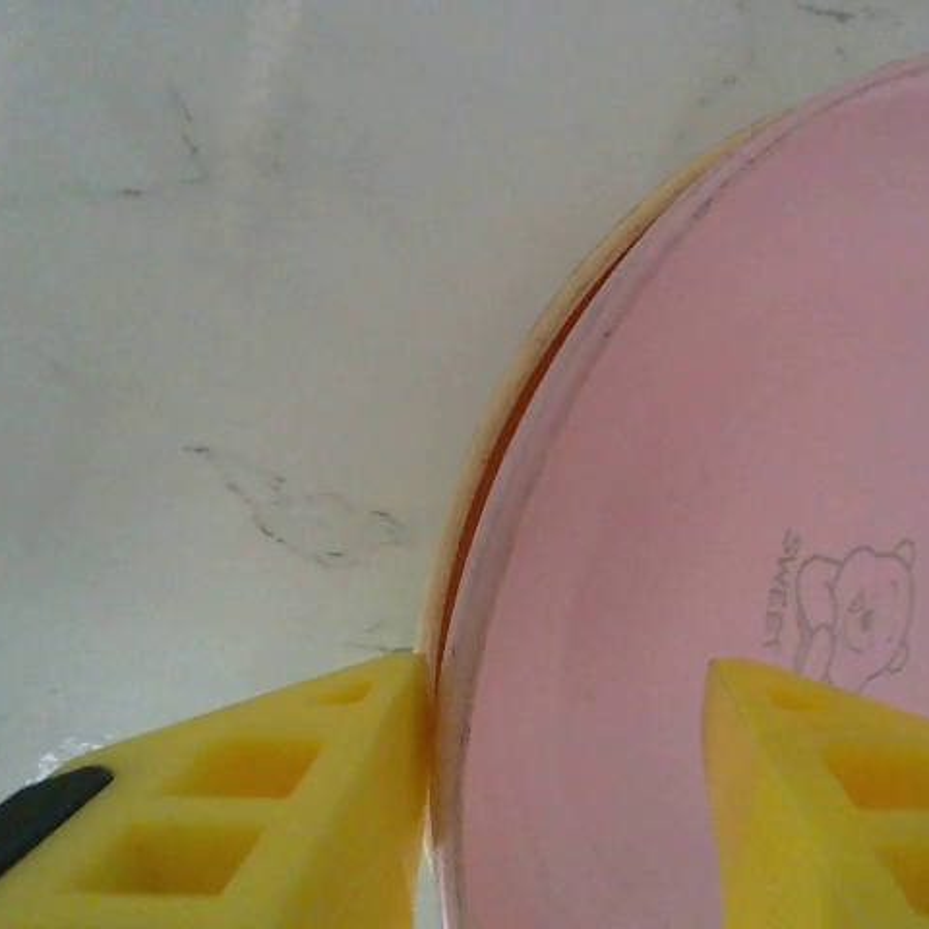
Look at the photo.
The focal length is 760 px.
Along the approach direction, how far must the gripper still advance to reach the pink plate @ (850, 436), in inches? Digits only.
2.4
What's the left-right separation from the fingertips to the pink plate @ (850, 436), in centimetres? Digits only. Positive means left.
-5.3
